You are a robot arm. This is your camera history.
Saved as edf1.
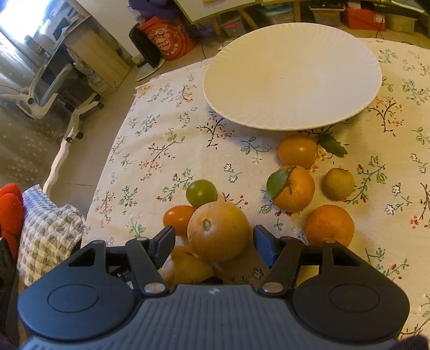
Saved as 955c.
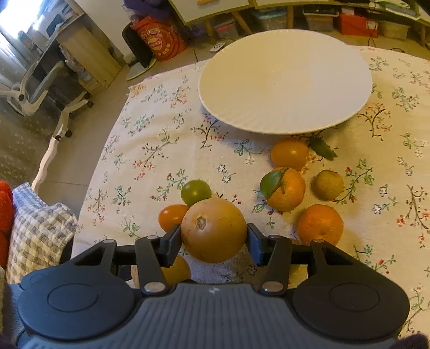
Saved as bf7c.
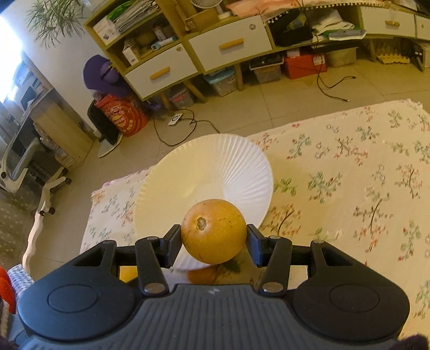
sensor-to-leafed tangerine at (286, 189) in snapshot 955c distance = 0.15 m
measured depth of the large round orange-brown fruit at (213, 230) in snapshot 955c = 0.13 m
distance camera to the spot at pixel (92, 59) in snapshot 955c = 1.17 m
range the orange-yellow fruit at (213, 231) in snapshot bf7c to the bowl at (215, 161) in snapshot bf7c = 0.19 m
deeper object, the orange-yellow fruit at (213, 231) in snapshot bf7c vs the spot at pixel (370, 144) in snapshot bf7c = the spot at pixel (370, 144) in snapshot bf7c
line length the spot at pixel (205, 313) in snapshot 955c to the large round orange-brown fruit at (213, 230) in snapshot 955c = 0.08 m
